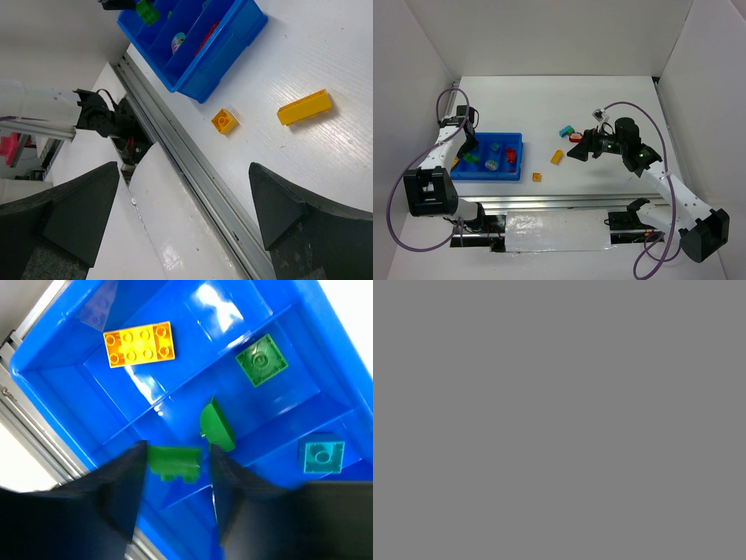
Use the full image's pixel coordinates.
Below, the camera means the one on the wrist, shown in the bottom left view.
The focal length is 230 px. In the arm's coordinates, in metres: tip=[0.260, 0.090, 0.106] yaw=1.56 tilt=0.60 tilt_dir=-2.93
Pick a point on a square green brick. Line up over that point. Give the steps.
Square green brick: pixel (262, 360)
Where the gripper would land: (178, 446)
Error right in the image ≈ 0.058 m
Error up in the image ≈ 0.054 m
Image right, in the arm's axes = (cos(yaw), sin(yaw)) = (cos(1.56), sin(1.56)) = (0.011, 1.000)
Image up, in the arm's axes = (-sin(yaw), cos(yaw)) = (-1.000, 0.011)
Move = error right × image right + error up × image up = 0.058 × (0.011, 1.000) + 0.054 × (-1.000, 0.011) = (-0.053, 0.059) m
New position = tip + move = (0.260, 0.090) + (-0.053, 0.059) = (0.207, 0.149) m
Distance to move = √((-0.053)² + 0.059²) = 0.079 m
Already lined up (within 0.02 m)? 0.079 ≥ 0.02, so no
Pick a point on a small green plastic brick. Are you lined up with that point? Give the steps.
Small green plastic brick: pixel (173, 461)
Where the gripper would land: (178, 446)
Error right in the image ≈ -0.002 m
Error up in the image ≈ -0.009 m
Image right, in the arm's axes = (cos(yaw), sin(yaw)) = (cos(1.56), sin(1.56)) = (0.011, 1.000)
Image up, in the arm's axes = (-sin(yaw), cos(yaw)) = (-1.000, 0.011)
Move = error right × image right + error up × image up = -0.002 × (0.011, 1.000) + (-0.009) × (-1.000, 0.011) = (0.009, -0.002) m
New position = tip + move = (0.260, 0.090) + (0.009, -0.002) = (0.269, 0.088) m
Distance to move = √(0.009² + (-0.002)²) = 0.009 m
Lined up (within 0.02 m)? 0.009 < 0.02, so yes
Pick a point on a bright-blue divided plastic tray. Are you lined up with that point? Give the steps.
Bright-blue divided plastic tray: pixel (52, 385)
Where the gripper would land: (178, 446)
Error right in the image ≈ -0.112 m
Error up in the image ≈ 0.033 m
Image right, in the arm's axes = (cos(yaw), sin(yaw)) = (cos(1.56), sin(1.56)) = (0.011, 1.000)
Image up, in the arm's axes = (-sin(yaw), cos(yaw)) = (-1.000, 0.011)
Move = error right × image right + error up × image up = -0.112 × (0.011, 1.000) + 0.033 × (-1.000, 0.011) = (-0.034, -0.112) m
New position = tip + move = (0.260, 0.090) + (-0.034, -0.112) = (0.226, -0.022) m
Distance to move = √((-0.034)² + (-0.112)²) = 0.117 m
Lined up (within 0.02 m)? 0.117 ≥ 0.02, so no
